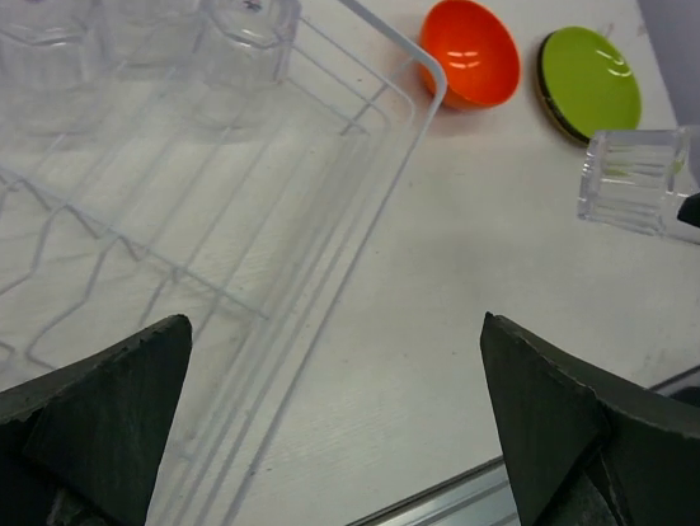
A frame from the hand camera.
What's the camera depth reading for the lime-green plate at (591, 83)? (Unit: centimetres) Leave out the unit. 59.8
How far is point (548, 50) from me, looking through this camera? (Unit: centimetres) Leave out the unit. 56.6
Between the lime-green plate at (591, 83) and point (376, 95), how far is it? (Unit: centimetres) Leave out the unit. 31.8
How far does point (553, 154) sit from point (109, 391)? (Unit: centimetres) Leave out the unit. 56.2
